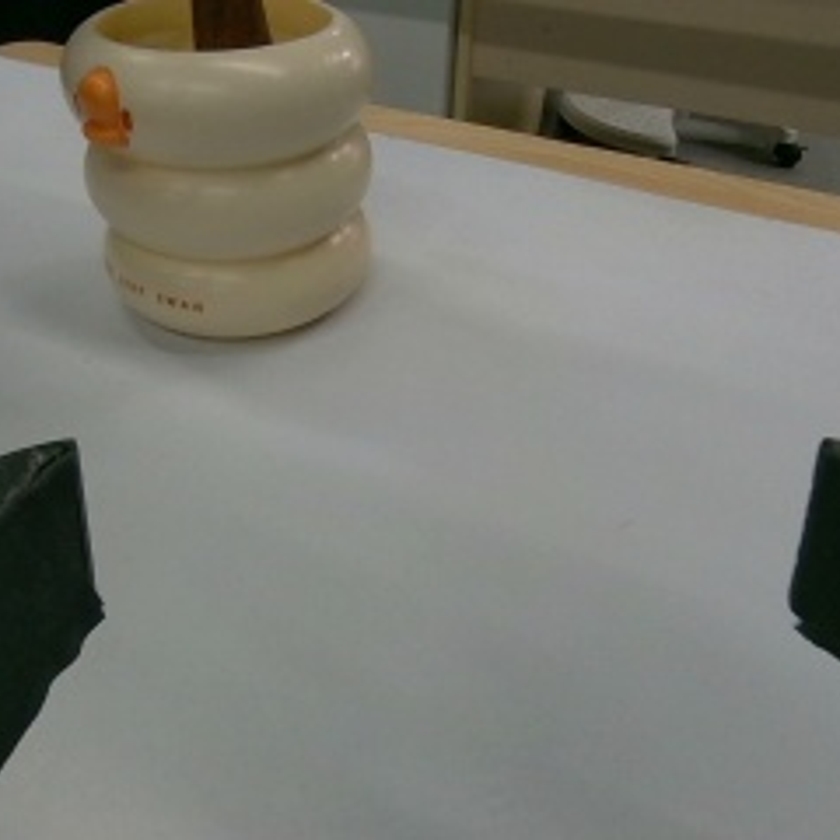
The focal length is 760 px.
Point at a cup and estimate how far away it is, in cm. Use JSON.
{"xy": [232, 166], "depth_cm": 23.6}
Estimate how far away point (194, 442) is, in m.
0.243
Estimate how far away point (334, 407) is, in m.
0.256
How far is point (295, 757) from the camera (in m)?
0.167
